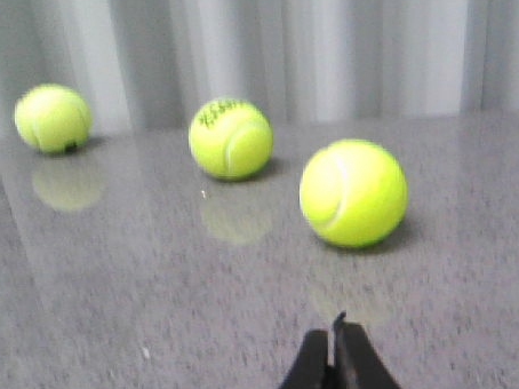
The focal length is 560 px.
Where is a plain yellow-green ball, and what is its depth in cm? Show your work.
Location: (354, 193)
Edge pixels: (300, 193), (407, 193)
Apparent span = 407 - 300 = 107 px
Real span ≈ 6.6 cm
Distance from the camera = focal length * real span / apparent span = 560 * 6.6 / 107 = 34.5 cm
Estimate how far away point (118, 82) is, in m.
0.627
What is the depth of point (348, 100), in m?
0.648
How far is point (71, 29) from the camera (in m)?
0.606
